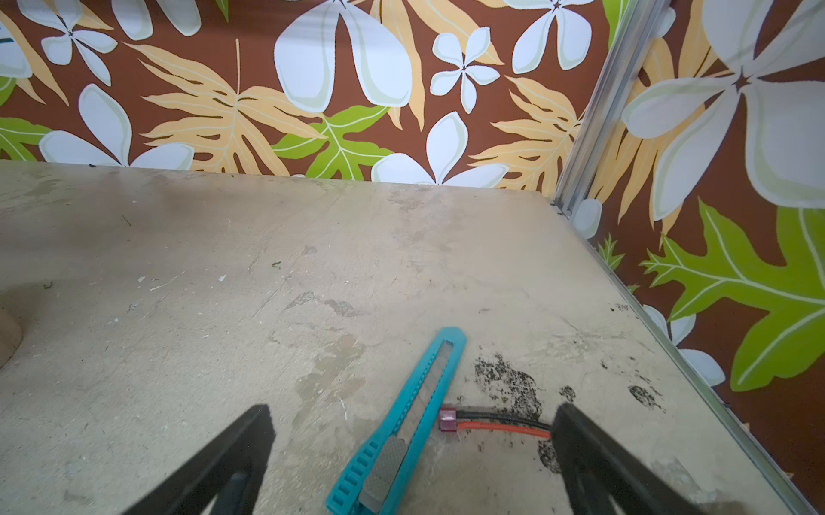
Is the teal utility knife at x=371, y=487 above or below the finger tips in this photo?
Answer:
The teal utility knife at x=371, y=487 appears below the finger tips in the photo.
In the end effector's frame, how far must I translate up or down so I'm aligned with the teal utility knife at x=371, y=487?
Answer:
Move the gripper 8.4 cm down.
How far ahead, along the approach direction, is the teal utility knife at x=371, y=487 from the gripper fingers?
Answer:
That'd be 2.4 cm.
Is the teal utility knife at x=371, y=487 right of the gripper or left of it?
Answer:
left
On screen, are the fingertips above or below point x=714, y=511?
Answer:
The fingertips appear above point x=714, y=511 in the camera image.
